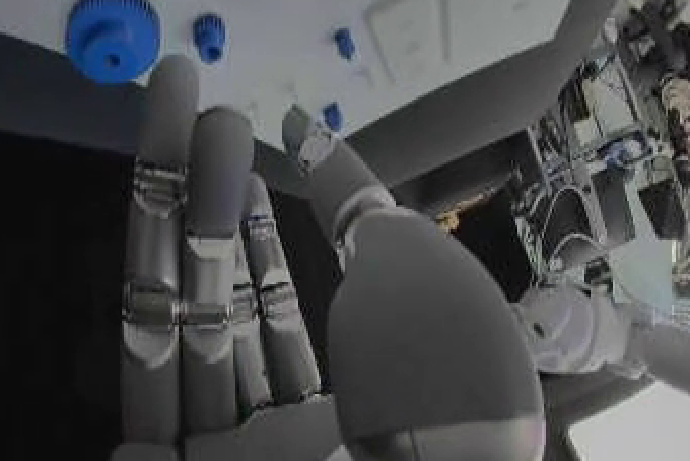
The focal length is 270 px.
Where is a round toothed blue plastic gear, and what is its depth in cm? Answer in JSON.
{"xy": [208, 29], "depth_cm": 13.8}
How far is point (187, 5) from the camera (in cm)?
12.9
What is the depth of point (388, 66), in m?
0.24
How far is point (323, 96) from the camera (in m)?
0.27
